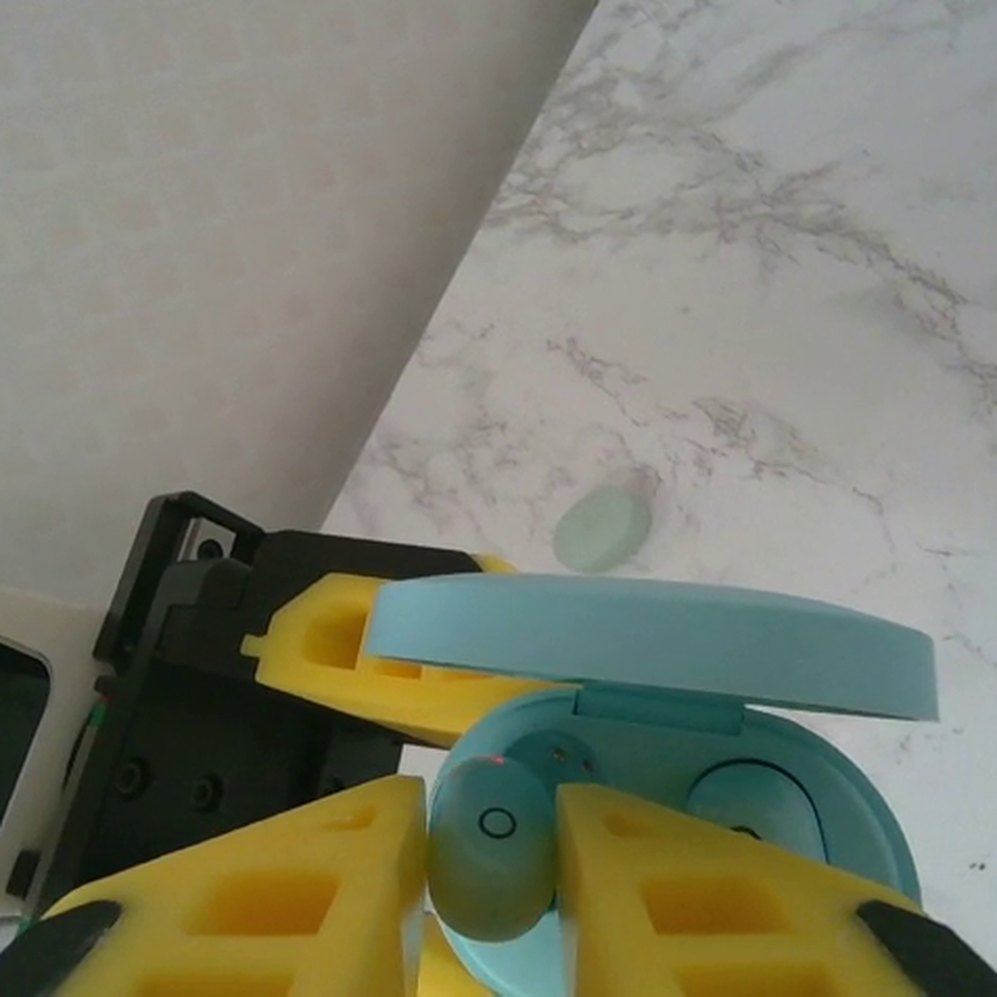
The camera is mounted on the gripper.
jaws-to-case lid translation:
Right 2 centimetres, up 3 centimetres and back 1 centimetre.
